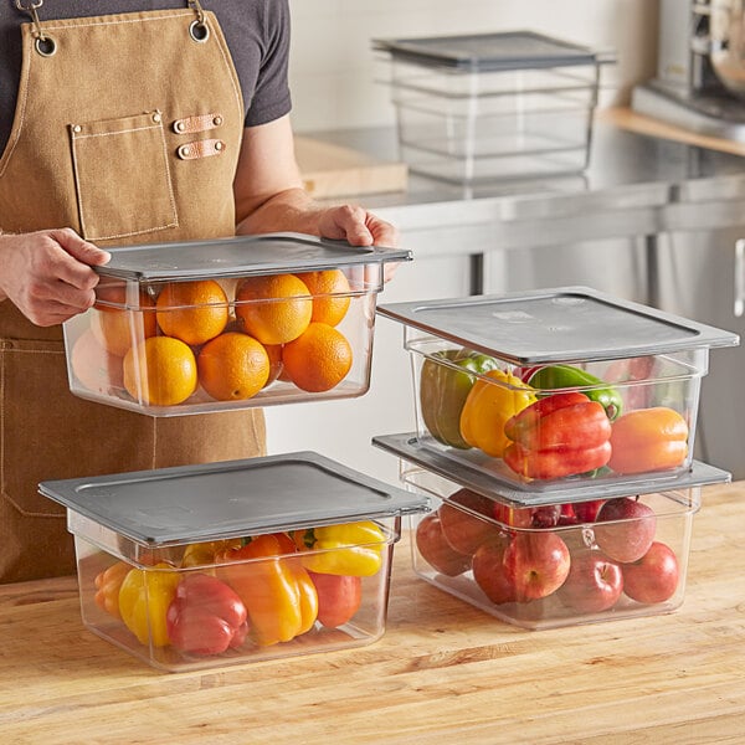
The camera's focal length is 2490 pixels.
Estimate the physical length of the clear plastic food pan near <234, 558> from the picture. 1.0 feet
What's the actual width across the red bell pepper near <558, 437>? 0.3 feet
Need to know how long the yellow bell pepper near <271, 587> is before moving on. 0.3 feet
